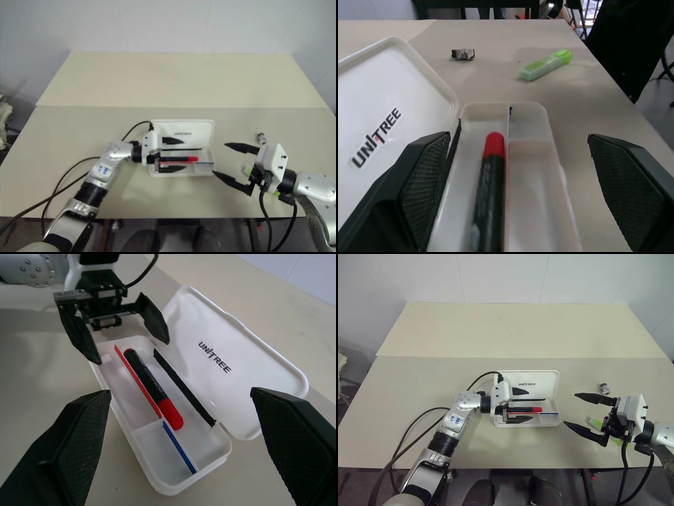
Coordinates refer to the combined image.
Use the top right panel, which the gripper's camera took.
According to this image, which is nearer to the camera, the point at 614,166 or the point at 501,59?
the point at 614,166

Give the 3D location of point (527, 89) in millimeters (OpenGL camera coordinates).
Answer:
(28, 47, -262)

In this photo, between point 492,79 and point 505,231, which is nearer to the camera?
point 505,231

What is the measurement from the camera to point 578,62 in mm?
334

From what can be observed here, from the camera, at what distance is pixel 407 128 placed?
0.138 m

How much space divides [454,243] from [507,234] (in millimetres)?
29

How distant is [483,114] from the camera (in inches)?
8.12

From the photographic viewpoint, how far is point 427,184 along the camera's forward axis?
0.073 metres

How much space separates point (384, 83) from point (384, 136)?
39mm

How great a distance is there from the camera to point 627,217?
0.070 m

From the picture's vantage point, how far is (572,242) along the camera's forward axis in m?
0.111

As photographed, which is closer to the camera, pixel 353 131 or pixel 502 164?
pixel 353 131

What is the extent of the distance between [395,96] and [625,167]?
0.140 meters

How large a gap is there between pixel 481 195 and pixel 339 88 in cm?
9.7

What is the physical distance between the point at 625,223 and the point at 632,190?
1.4cm

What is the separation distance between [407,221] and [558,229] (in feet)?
0.296

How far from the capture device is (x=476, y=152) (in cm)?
16.9

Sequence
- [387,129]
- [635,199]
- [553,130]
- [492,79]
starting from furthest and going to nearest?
[492,79] > [553,130] > [387,129] > [635,199]

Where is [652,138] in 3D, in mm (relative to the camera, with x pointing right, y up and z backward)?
(135, -11, -187)

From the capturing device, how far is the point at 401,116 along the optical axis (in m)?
0.137

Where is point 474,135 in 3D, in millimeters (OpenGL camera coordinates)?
(-28, -7, -185)

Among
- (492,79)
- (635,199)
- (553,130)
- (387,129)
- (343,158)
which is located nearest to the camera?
(635,199)

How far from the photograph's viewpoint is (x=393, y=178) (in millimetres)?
61
